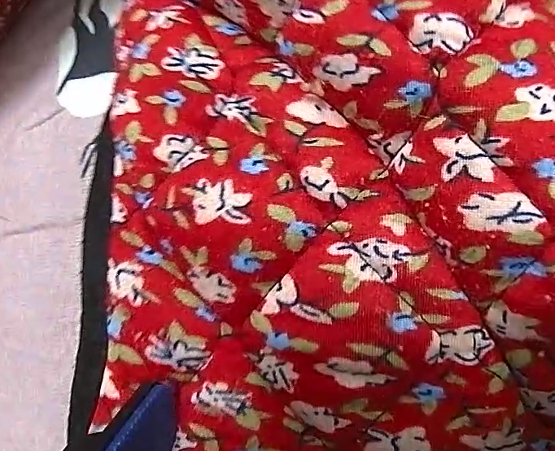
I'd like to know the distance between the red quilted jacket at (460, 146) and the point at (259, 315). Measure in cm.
about 7.2 centimetres

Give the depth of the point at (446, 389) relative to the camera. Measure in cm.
about 12.4 centimetres

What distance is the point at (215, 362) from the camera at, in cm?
about 14.2 centimetres

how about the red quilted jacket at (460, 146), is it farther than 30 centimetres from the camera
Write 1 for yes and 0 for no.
0

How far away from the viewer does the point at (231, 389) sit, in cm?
about 13.9 centimetres

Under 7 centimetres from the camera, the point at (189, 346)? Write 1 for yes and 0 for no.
0

